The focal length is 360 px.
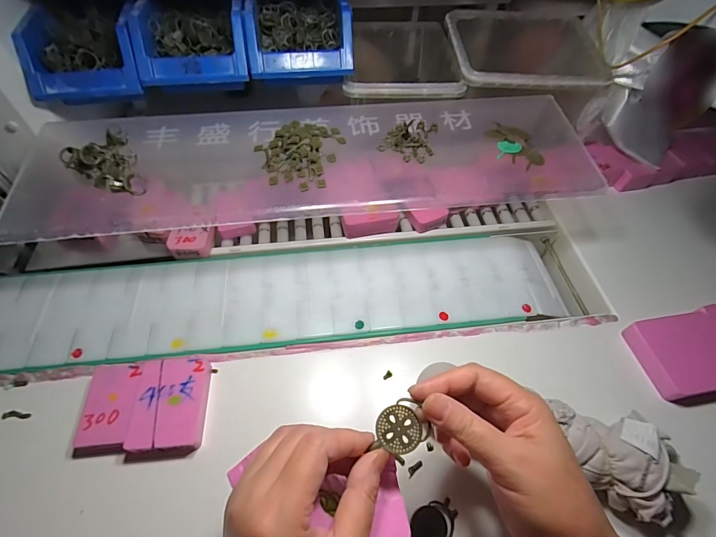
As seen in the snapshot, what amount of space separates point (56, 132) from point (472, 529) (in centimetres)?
60.4

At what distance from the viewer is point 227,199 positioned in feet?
1.619

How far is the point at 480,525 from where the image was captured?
11.81 inches

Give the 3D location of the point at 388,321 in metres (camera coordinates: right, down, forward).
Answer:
(0.033, 0.058, 0.396)

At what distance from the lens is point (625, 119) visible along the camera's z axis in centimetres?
52.0

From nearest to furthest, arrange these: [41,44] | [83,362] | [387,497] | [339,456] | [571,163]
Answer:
[339,456] < [387,497] < [83,362] < [41,44] < [571,163]

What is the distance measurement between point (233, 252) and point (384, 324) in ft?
0.684

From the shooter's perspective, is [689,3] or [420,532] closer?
[420,532]

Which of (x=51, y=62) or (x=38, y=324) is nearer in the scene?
(x=38, y=324)

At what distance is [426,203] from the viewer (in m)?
0.478

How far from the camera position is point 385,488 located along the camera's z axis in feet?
0.795

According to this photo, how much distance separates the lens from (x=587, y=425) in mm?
302

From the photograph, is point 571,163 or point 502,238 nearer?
point 502,238

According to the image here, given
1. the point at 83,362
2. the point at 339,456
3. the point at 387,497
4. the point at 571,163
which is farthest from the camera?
the point at 571,163

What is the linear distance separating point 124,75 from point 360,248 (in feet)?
1.124

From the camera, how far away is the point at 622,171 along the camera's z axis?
530mm

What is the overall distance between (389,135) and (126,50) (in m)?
0.314

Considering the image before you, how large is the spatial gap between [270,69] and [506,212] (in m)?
0.358

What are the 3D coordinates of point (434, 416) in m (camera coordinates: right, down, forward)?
(0.048, 0.092, 0.228)

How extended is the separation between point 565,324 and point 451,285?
5.28 inches

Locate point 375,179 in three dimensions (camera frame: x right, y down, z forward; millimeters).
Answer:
(25, -123, 507)

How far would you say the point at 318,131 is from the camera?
0.413m

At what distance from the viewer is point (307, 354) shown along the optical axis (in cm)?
38.2
